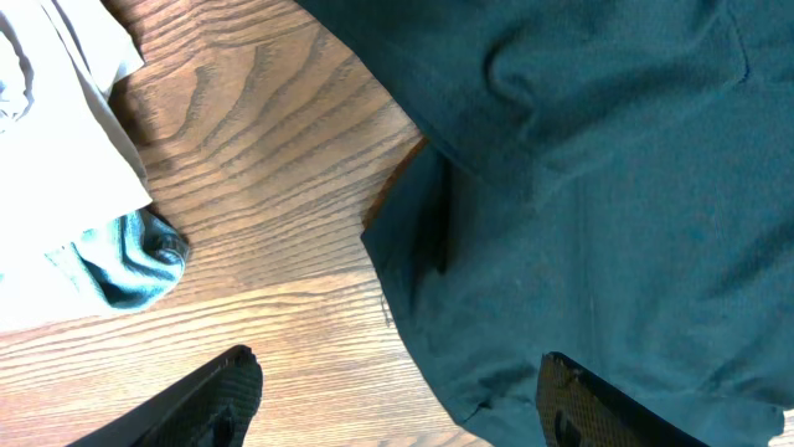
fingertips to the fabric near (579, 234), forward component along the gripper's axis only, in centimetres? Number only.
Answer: 11.3
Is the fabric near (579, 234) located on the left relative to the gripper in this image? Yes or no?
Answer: No
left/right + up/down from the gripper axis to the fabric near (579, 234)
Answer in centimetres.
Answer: 9.4 to the right, 2.3 down
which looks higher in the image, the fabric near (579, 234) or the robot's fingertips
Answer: The fabric near (579, 234)
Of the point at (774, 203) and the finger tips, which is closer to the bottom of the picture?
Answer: The finger tips
